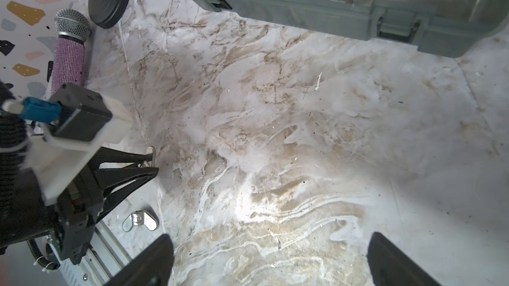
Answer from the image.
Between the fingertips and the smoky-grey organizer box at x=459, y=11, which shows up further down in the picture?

The fingertips

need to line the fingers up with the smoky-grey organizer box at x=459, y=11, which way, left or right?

Right

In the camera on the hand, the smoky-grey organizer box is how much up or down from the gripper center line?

Up: 0.096 metres

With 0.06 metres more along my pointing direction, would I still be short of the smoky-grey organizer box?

Yes

